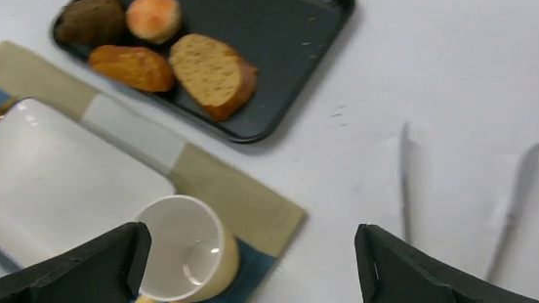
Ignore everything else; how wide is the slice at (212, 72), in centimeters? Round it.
~7 centimeters
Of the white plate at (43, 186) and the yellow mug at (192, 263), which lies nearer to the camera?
The yellow mug
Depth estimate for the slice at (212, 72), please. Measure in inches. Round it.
~17 inches
